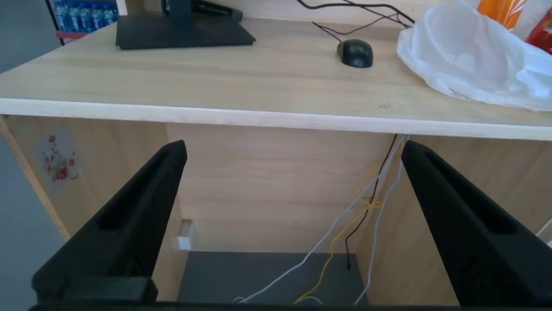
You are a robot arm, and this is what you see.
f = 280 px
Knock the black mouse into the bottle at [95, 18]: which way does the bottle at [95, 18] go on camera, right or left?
Left.
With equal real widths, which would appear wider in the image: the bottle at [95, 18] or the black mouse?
The black mouse.
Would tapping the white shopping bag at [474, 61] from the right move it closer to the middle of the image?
Yes.
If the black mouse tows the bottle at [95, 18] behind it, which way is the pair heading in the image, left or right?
Right.
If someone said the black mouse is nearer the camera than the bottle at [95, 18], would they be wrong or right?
Right.
